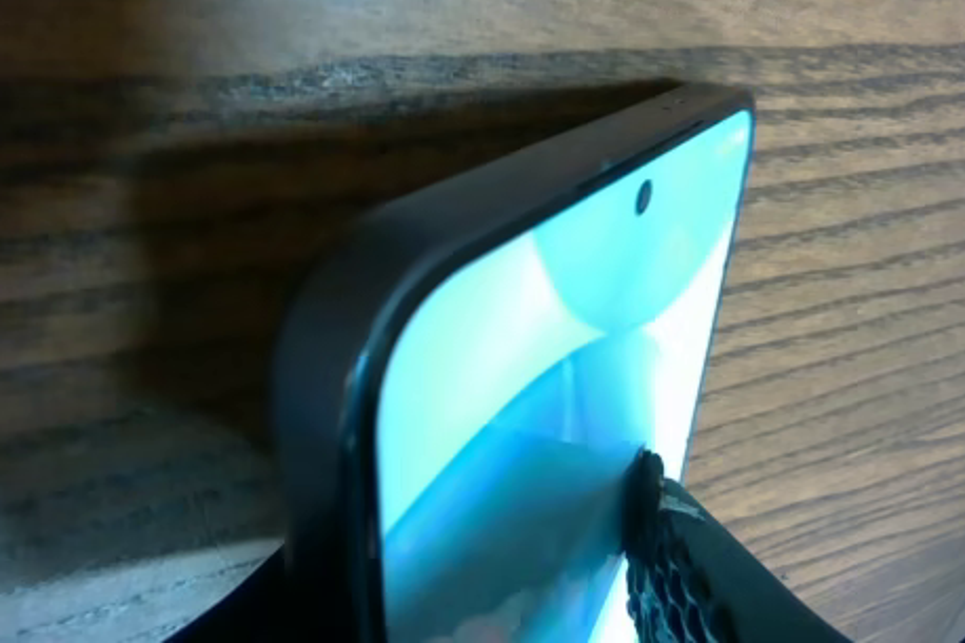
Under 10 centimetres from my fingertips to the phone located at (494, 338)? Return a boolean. true
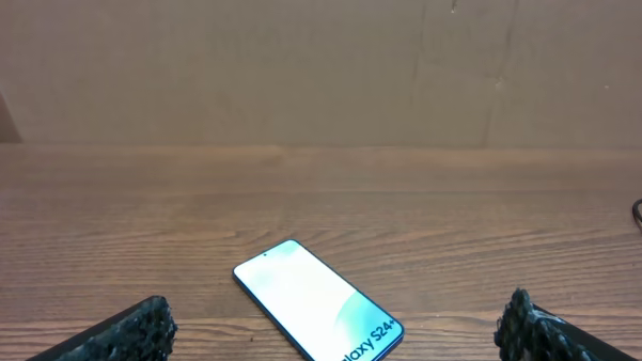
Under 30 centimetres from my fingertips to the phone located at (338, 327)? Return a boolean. true
